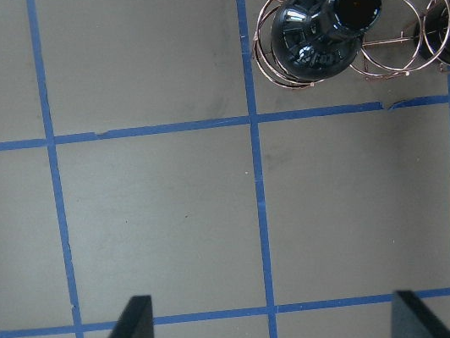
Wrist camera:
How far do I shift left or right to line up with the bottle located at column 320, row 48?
0.047 meters right
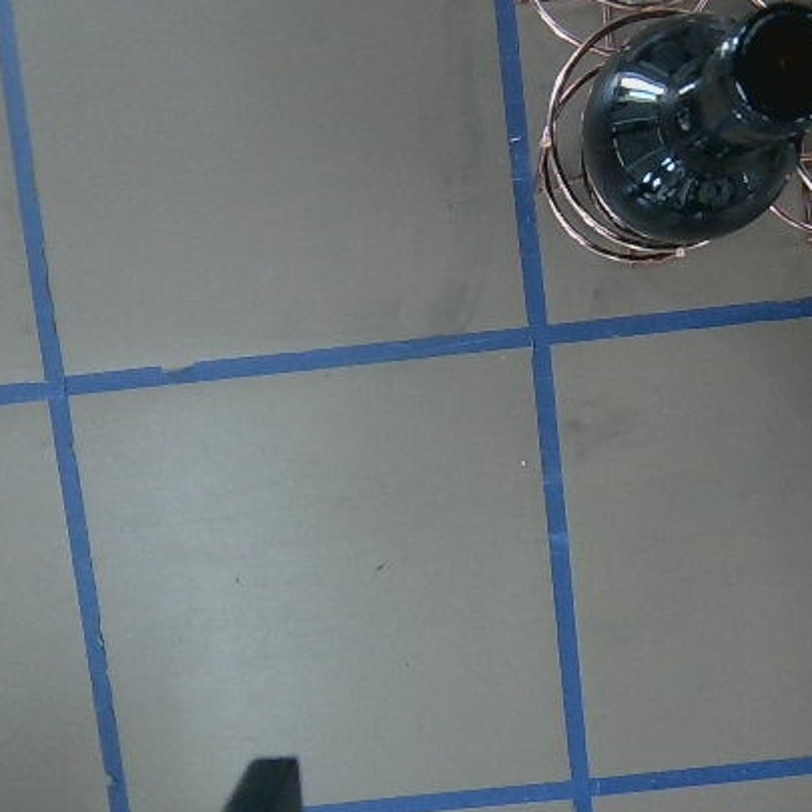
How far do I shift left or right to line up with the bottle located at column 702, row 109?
0.039 meters right
